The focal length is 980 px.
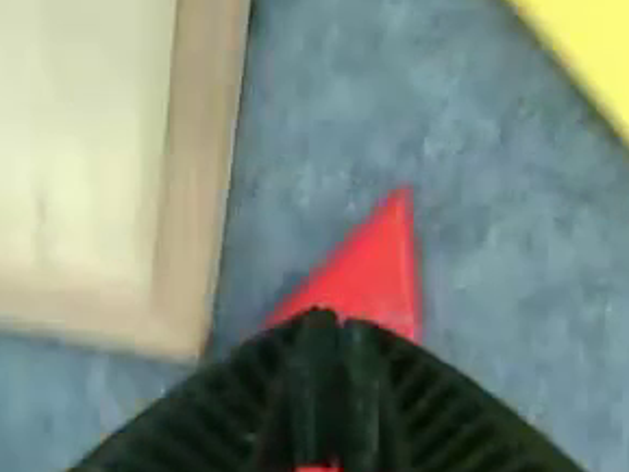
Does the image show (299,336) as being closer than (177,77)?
Yes

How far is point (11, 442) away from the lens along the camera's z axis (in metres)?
0.197

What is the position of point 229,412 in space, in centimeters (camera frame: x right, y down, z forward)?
(-0.9, 1.8, 10.6)

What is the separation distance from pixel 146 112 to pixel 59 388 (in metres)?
0.059

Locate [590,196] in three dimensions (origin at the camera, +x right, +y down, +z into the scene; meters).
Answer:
(0.046, -0.006, 0.160)

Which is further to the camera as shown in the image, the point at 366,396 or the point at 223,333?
the point at 223,333

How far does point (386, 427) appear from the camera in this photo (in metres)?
0.109

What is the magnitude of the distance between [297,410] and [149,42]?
2.85 inches

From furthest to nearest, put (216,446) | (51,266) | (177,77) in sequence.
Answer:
(51,266) > (177,77) > (216,446)

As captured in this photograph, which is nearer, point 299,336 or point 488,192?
point 299,336

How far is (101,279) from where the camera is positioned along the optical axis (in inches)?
6.83

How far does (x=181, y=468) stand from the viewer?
0.320 ft

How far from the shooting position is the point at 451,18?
15.2 cm

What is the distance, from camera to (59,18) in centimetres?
15.8

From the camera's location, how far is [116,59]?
0.523ft

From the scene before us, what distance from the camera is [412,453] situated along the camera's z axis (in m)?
0.103

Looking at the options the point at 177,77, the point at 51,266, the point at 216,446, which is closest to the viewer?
the point at 216,446

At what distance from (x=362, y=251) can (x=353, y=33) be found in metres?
0.037

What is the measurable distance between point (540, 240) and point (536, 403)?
0.106 ft

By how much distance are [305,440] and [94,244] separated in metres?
0.074

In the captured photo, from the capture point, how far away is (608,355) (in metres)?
0.171

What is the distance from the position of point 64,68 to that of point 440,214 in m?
0.066

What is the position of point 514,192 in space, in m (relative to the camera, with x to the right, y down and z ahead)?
(0.033, -0.007, 0.162)
